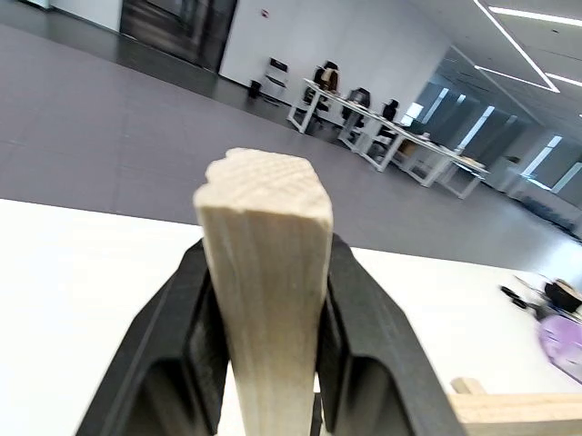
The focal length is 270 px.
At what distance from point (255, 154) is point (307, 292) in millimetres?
44

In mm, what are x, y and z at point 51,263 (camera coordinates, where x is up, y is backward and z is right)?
(-41, -296, -252)

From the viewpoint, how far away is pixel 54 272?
0.952ft

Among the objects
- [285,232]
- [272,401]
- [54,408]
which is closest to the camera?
[285,232]

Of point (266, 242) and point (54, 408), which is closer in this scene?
point (266, 242)

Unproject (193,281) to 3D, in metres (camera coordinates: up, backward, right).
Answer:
(-0.013, -0.064, -0.022)

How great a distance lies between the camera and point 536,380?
0.494 meters

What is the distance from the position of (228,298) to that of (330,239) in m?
0.026

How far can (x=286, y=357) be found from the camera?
71 mm

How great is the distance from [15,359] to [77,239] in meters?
0.153

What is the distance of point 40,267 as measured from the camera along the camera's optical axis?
0.944ft

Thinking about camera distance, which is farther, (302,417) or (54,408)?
(54,408)

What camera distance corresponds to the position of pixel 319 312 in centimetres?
6.3

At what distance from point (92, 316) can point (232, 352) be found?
272mm

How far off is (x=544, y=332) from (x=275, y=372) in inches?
34.31

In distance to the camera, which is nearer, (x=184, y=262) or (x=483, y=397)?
(x=184, y=262)

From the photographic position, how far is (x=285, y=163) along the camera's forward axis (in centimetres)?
7.9

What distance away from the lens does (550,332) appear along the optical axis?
64.3 cm

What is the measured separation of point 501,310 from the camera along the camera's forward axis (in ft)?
2.202

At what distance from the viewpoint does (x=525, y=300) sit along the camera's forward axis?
78.6cm

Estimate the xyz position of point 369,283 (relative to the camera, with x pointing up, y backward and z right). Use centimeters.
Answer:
(-1.3, -6.4, 1.9)

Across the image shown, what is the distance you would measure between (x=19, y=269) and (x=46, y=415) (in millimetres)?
155

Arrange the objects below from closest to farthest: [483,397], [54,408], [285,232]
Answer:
[285,232] < [483,397] < [54,408]
